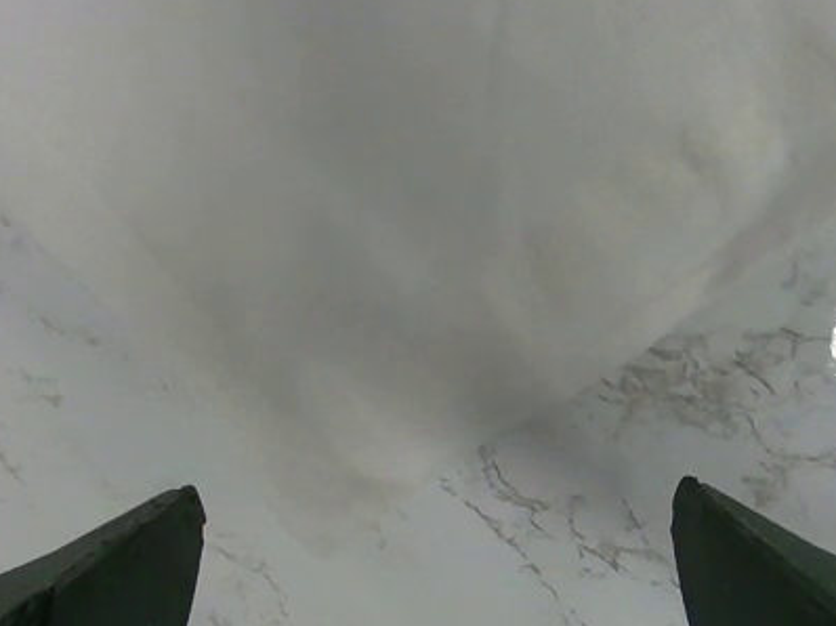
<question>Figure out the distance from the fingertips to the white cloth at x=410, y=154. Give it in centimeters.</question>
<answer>about 6.3 cm</answer>
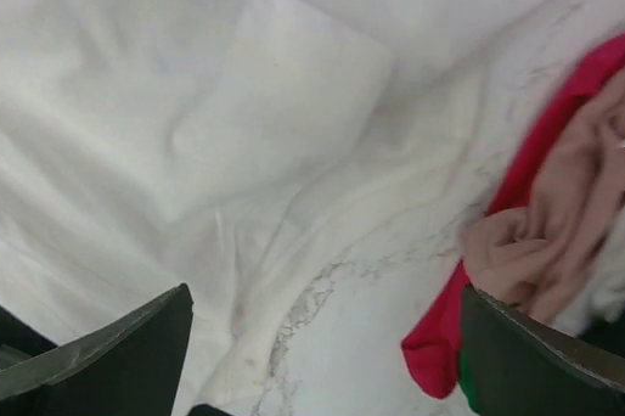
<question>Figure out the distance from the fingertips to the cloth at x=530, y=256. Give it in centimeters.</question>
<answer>about 13.6 cm</answer>
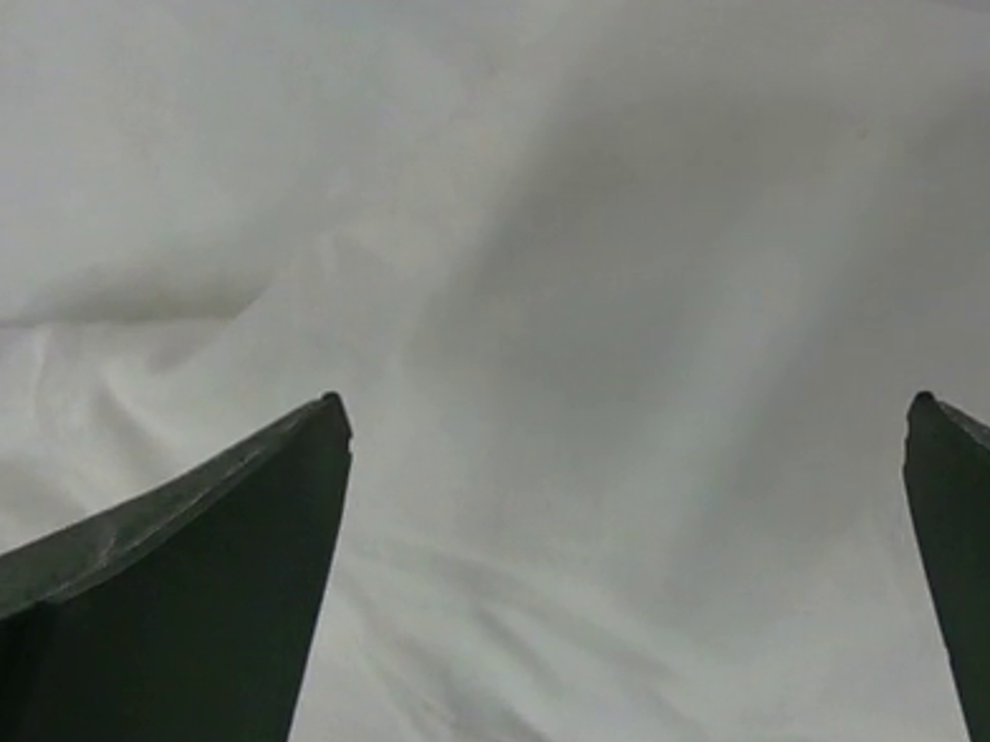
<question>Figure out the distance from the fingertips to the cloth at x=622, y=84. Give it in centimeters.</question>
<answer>about 6.3 cm</answer>
